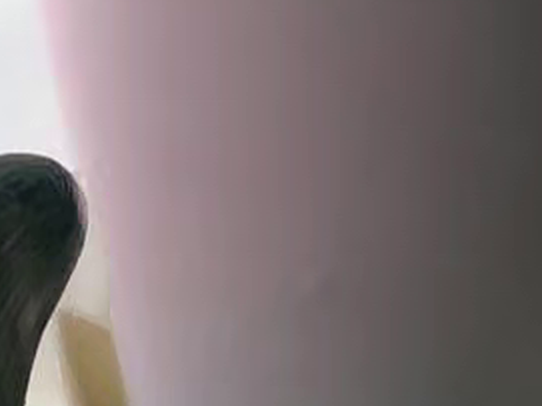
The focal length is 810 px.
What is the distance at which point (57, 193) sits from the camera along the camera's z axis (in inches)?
3.57

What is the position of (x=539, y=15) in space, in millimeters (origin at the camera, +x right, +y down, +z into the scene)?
(16, -11, 47)

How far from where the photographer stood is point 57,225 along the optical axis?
3.44 inches

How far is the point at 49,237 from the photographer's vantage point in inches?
3.33

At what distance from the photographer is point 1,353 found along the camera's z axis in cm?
7.8

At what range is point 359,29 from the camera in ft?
0.170

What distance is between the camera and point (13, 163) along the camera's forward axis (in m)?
0.106

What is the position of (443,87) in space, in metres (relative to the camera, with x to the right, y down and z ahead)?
(0.011, -0.007, 0.051)

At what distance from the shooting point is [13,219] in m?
0.078

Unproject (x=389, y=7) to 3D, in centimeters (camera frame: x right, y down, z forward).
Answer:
(0.7, -1.2, 5.0)

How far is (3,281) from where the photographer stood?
74mm

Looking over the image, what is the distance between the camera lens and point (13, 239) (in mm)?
76
